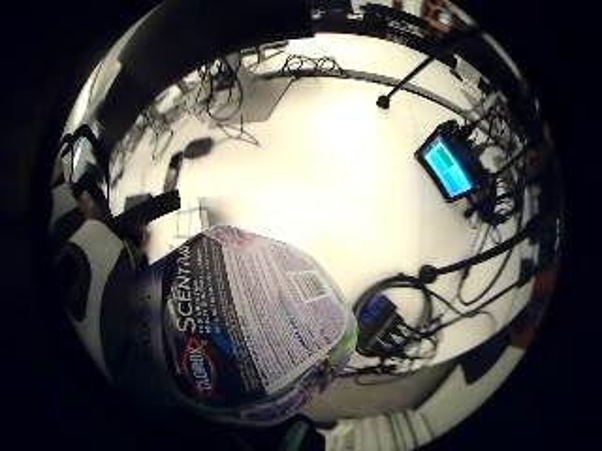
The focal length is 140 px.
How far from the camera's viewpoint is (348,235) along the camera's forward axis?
24.4cm

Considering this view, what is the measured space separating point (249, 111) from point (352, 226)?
41.8 centimetres

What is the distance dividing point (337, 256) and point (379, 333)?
0.472 ft

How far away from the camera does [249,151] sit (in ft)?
1.011

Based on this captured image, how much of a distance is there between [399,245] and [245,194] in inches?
12.66

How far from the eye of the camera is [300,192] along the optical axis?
0.270 m

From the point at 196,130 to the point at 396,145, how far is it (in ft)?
2.031

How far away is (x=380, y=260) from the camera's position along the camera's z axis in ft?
0.749

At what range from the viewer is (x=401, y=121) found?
10.60 inches

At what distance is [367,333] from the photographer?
0.156 m

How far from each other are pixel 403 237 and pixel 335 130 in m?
0.266

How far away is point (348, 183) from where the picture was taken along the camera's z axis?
0.854ft

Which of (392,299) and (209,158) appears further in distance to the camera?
(209,158)

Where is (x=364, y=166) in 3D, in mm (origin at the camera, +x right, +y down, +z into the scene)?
(117, -102, 262)

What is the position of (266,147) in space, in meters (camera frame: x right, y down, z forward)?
(-0.091, -0.163, 0.303)

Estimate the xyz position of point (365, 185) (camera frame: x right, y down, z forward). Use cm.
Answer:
(11.5, -6.2, 25.5)

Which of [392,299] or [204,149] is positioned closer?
[392,299]

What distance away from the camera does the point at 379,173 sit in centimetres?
25.5

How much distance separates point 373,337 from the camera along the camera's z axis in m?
0.150

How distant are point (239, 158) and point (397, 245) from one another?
387 millimetres

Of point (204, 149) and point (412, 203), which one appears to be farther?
point (204, 149)
